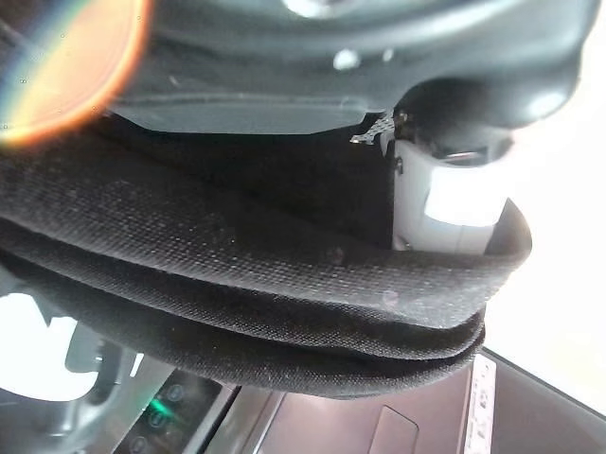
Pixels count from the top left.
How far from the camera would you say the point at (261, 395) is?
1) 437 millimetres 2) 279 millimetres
2)
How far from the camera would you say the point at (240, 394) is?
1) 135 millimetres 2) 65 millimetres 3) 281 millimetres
3)
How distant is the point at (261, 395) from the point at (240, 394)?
19 millimetres
